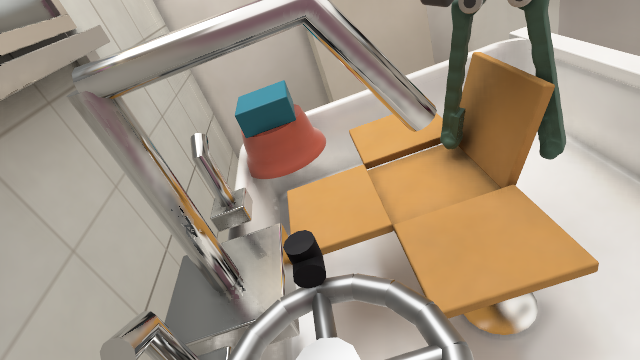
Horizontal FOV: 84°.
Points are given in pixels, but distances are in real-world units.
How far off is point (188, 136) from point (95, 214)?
616 mm

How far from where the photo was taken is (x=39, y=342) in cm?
48.8

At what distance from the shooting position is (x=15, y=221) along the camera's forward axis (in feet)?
1.69

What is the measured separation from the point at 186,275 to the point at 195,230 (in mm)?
82

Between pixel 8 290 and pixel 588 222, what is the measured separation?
72.1 centimetres

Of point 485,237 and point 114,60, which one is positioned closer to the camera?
point 114,60

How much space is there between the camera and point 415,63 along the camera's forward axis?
3.887 feet

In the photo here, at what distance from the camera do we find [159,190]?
0.745 feet

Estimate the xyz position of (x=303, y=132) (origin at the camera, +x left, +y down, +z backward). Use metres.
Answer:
(0.022, -0.063, -0.469)

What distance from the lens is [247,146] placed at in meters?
0.47

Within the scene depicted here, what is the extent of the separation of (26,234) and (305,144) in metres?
0.43

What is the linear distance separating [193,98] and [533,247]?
1.41m

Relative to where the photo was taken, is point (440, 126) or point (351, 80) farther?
point (351, 80)

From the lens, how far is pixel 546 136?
1.012ft

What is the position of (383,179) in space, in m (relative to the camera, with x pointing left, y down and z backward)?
(-0.069, -0.001, -0.388)

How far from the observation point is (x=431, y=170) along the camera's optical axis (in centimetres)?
37.4

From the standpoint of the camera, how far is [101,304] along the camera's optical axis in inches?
24.24

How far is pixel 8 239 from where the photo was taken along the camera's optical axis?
1.623 ft

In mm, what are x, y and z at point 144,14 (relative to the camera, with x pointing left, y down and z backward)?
(611, -577, -1239)

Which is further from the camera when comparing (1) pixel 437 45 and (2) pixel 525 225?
(1) pixel 437 45

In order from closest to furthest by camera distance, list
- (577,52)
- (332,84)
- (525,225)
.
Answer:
(525,225)
(577,52)
(332,84)

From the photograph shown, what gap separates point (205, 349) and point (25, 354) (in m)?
0.38

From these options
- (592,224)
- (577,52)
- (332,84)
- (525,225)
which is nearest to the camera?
(525,225)
